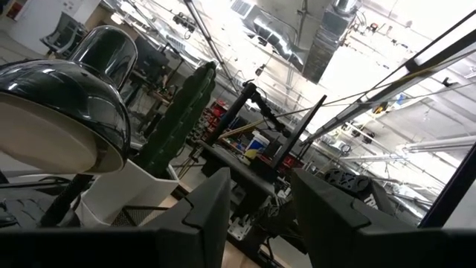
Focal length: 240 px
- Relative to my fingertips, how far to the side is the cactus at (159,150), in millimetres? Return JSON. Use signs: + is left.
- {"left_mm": 160}
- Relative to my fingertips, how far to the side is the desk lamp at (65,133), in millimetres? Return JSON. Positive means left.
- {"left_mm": 143}
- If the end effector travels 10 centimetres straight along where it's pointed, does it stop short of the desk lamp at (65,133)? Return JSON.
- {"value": false}
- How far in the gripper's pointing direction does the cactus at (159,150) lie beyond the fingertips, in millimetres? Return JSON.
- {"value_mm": 311}
